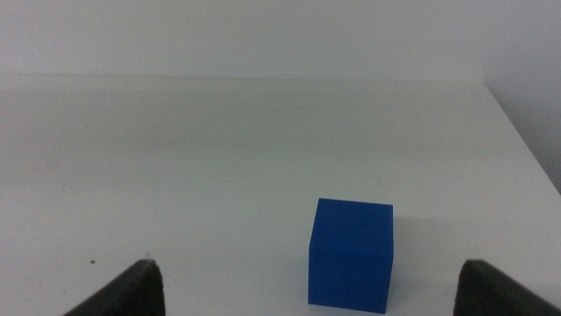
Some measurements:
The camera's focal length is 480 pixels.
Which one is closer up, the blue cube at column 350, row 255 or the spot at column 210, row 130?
The blue cube at column 350, row 255.
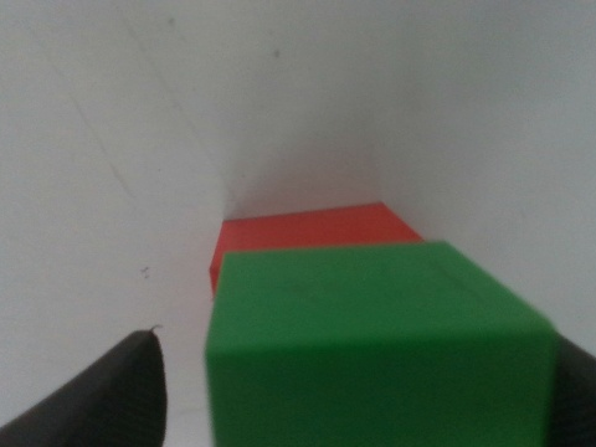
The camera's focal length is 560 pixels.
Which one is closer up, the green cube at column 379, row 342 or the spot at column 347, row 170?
The green cube at column 379, row 342.
